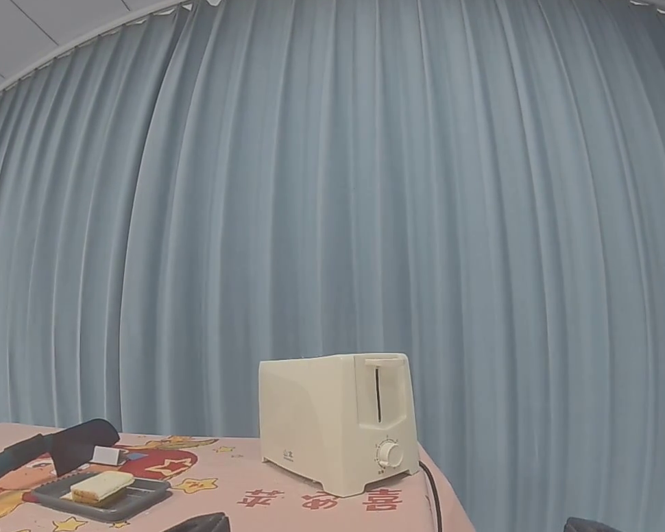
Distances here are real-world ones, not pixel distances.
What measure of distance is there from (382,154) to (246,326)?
798mm

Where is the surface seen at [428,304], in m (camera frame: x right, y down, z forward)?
(0.326, 0.126, 1.195)

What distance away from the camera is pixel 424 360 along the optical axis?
3.787ft

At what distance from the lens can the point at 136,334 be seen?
4.395 ft

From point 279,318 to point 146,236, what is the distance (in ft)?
2.252

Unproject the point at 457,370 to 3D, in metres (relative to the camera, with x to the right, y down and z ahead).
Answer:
(0.421, 0.348, 1.122)

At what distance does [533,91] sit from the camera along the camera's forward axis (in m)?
1.330

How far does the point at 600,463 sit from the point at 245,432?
4.296 ft

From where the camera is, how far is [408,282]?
1226 mm

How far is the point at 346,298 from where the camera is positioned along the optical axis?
1.240 m

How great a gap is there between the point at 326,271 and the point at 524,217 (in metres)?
0.743

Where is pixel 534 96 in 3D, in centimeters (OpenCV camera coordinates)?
(80.1, -75.5, 132.3)

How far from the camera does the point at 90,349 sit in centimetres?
138.3

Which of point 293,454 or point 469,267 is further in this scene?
point 469,267

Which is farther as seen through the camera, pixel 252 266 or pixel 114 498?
pixel 252 266

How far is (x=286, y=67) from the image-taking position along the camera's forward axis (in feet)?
5.094

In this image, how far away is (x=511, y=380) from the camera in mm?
1061

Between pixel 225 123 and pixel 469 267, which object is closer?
pixel 469 267

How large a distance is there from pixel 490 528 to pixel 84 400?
171.2cm

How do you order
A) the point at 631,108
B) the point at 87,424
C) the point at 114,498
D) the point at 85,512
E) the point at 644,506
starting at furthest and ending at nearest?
the point at 631,108 > the point at 644,506 > the point at 87,424 > the point at 114,498 > the point at 85,512

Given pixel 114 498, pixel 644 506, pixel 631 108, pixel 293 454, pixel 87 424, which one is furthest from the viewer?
pixel 631 108

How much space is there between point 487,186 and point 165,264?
126.9 cm

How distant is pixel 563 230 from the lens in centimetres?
115.9
